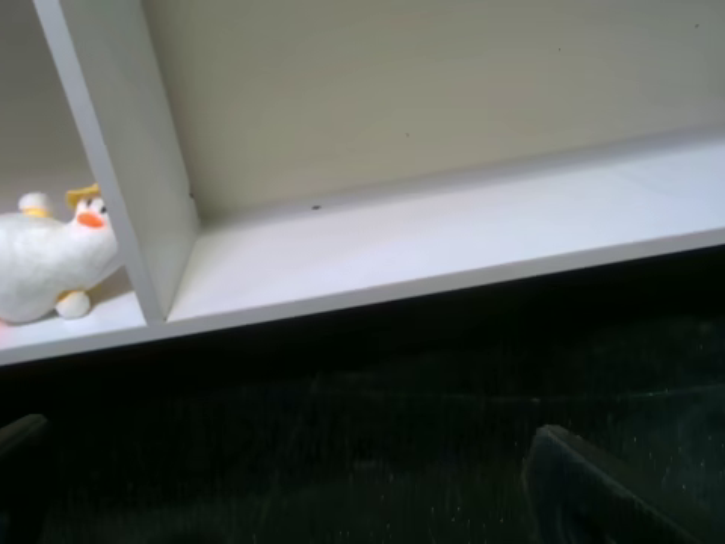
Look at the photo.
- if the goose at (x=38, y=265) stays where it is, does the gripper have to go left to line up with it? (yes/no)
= Yes.
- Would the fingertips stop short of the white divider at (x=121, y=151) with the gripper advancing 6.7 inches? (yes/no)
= Yes.
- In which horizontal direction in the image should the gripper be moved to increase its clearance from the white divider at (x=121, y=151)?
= right
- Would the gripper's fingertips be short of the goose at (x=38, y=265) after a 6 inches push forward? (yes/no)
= Yes.
